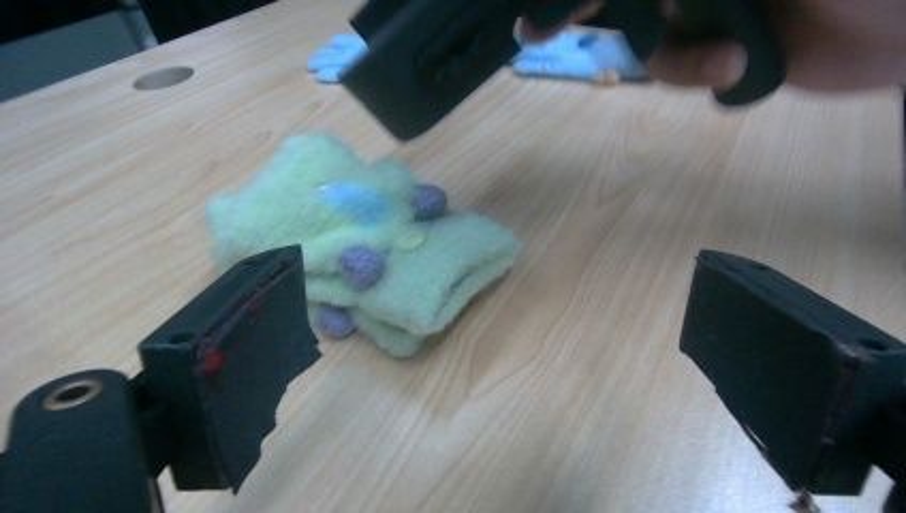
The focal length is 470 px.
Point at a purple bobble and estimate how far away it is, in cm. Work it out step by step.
Position in the image: (360, 257)
Edge pixels: (340, 268), (383, 268)
Size in the image = 383 - 340 = 43 px
Physical size ≈ 1.5 cm
Depth = focal length × physical size / size in the image = 470 × 1.5 / 43 = 16.4 cm
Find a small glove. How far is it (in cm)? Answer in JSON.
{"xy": [404, 257], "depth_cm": 17.1}
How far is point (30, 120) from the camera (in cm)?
35.4
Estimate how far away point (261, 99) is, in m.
0.36
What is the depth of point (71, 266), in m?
0.23
